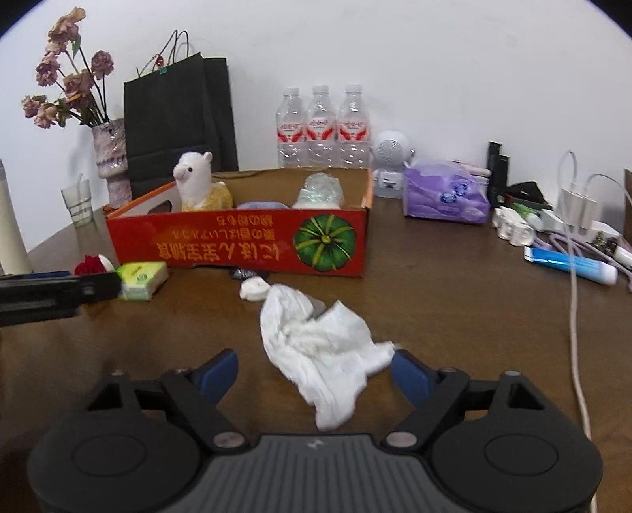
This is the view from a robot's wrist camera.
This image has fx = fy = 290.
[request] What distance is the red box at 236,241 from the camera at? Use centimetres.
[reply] 28.2
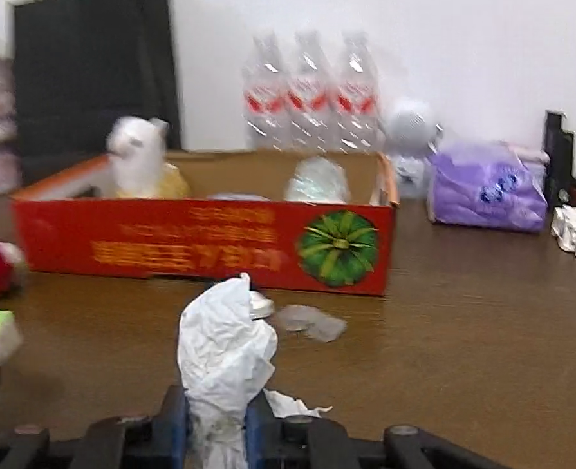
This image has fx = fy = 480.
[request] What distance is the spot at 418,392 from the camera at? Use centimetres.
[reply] 24.5
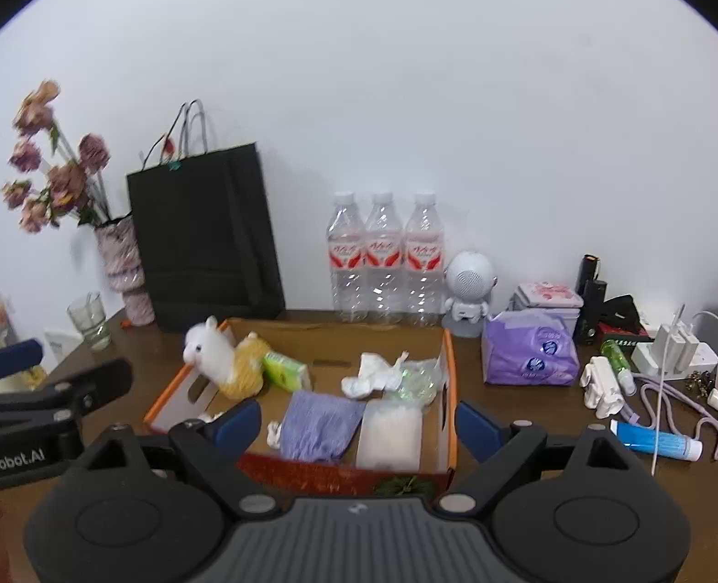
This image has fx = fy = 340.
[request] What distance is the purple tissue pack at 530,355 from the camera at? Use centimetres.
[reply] 40.0
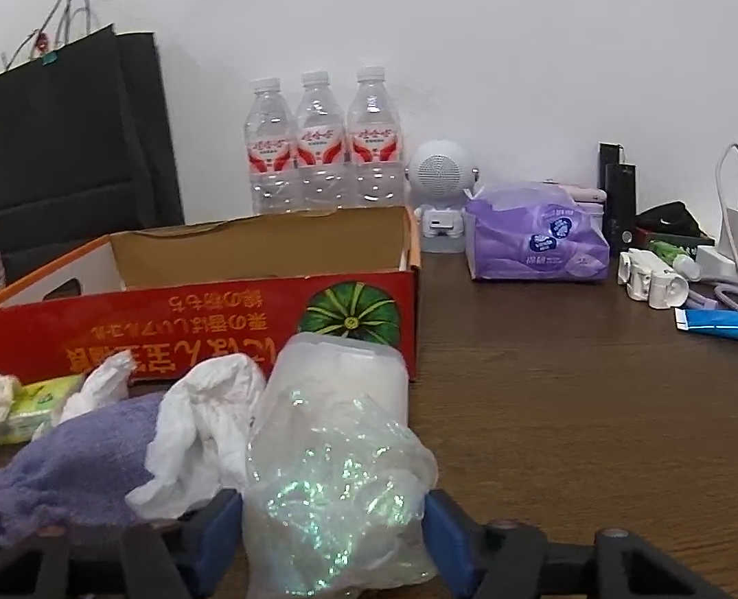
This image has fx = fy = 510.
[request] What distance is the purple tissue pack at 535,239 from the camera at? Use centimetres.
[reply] 45.2
